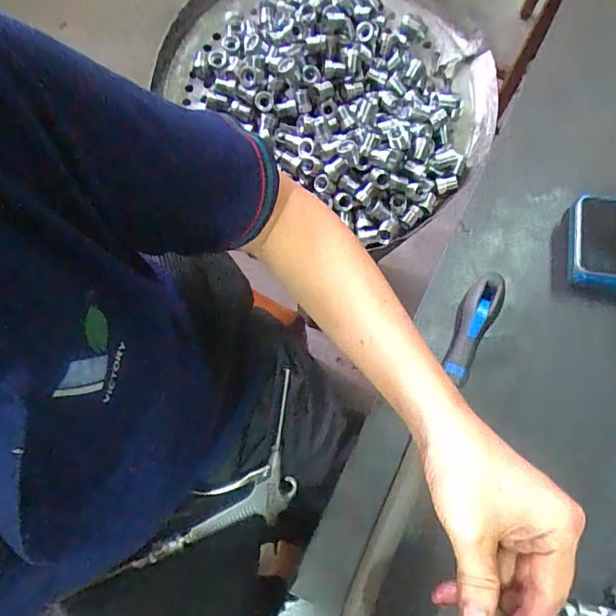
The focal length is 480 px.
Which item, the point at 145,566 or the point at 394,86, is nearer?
the point at 145,566

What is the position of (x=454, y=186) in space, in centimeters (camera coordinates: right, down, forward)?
(16.2, -13.4, 52.9)

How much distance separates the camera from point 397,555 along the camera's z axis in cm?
41.3

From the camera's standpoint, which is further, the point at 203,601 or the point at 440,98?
the point at 440,98

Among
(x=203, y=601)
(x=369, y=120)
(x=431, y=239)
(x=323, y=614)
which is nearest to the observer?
(x=323, y=614)

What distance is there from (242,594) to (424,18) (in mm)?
676

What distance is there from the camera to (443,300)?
0.47m

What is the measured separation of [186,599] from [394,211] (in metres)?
0.46

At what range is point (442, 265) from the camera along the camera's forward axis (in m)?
0.48

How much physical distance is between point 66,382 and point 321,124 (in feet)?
1.31

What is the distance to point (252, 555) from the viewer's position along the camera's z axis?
0.51 m

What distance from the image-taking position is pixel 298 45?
1.772ft

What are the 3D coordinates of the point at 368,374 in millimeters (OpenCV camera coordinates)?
(42, 45, 328)

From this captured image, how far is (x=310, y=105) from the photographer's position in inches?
21.14

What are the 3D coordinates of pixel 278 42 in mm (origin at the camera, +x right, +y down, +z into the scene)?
(-34, -304, 549)

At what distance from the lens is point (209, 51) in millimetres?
571

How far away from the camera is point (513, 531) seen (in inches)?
9.93

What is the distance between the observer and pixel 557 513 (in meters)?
0.25

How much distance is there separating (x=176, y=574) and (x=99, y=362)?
34.5cm

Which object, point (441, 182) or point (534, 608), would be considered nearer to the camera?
point (534, 608)

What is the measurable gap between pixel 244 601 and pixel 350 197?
0.43 m

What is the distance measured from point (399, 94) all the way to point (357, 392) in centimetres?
64.5

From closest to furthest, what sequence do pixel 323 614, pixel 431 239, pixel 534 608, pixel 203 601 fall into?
pixel 534 608, pixel 323 614, pixel 203 601, pixel 431 239
